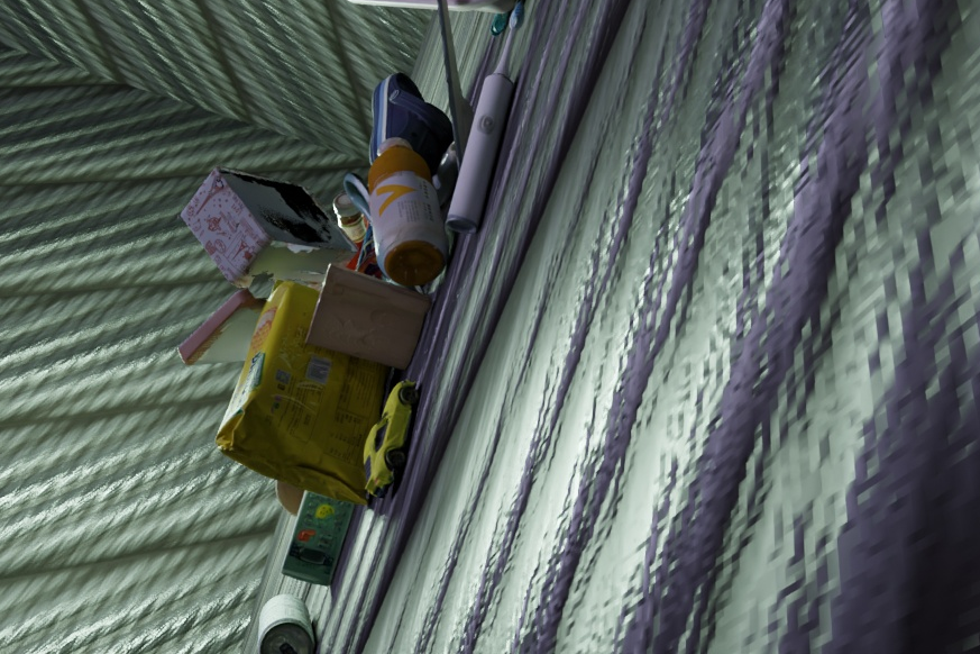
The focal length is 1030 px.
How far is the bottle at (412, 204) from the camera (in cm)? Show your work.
Edge pixels: (394, 138), (419, 287)
True size parallel to the image plane ≈ 14.7 cm
Size in the image = √((419 - 394)² + (287 - 138)²) = 151 px
Distance from the camera = focal length · true size / size in the image = 1030 · 14.7 / 151 = 100.3 cm
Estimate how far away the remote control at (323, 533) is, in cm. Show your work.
Edge pixels: (331, 498), (305, 582)
True size parallel to the image plane ≈ 9.4 cm
Size in the image = √((331 - 305)² + (582 - 498)²) = 88 px
Distance from the camera = focal length · true size / size in the image = 1030 · 9.4 / 88 = 110.0 cm
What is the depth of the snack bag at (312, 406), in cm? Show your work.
Edge pixels: (315, 289), (251, 470)
True size parallel to the image plane ≈ 19.5 cm
Size in the image = √((315 - 251)² + (470 - 289)²) = 192 px
Distance from the camera = focal length · true size / size in the image = 1030 · 19.5 / 192 = 104.6 cm
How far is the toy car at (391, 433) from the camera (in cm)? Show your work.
Edge pixels: (400, 381), (376, 498)
True size parallel to the image plane ≈ 10.0 cm
Size in the image = √((400 - 376)² + (498 - 381)²) = 119 px
Distance from the camera = focal length · true size / size in the image = 1030 · 10.0 / 119 = 86.6 cm
